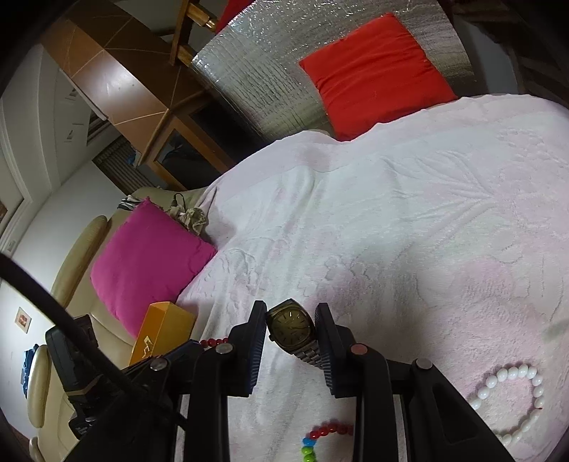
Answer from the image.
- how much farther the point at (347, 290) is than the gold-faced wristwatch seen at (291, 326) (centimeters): 10.2
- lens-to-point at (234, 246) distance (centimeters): 48.5
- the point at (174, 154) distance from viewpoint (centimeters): 83.2
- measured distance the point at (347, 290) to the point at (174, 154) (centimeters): 97.7
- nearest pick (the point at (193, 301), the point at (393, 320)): point at (393, 320)
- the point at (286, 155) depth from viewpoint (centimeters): 48.8
